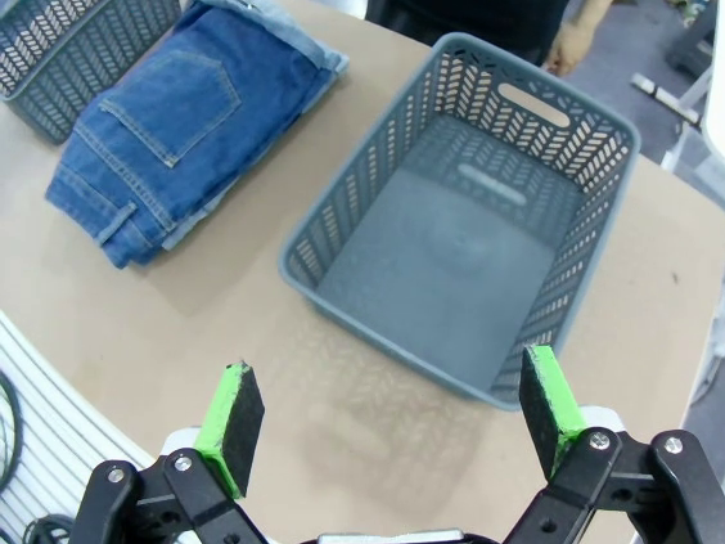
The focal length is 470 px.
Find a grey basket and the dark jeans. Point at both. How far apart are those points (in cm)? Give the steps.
Grey basket: at (453, 243), depth ≈ 49.3 cm
Dark jeans: at (383, 10), depth ≈ 75.9 cm
Offset across the image ≈ 42.7 cm
Depth offset = 75.9 − 49.3 = 26.6 cm
Straight-line distance = √(offset across the image² + depth offset²) = √(42.7² + 26.6²) = 50.3 cm
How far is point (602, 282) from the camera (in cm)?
49.7
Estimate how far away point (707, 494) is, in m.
0.07
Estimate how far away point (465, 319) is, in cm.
46.5
